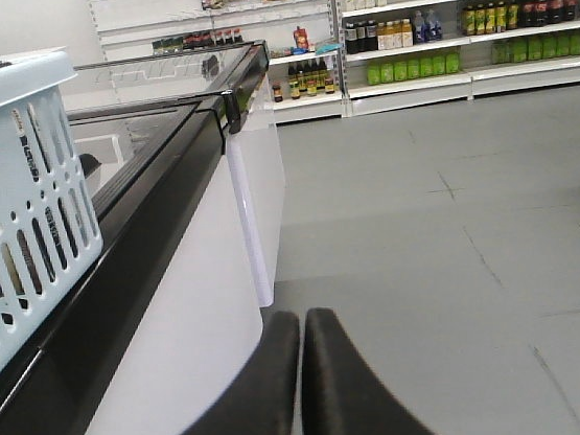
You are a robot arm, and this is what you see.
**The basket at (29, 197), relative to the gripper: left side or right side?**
Left

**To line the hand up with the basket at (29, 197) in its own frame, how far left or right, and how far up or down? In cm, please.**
16.6cm to the left, 3.5cm down

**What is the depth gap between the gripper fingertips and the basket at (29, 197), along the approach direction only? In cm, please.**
20.4cm

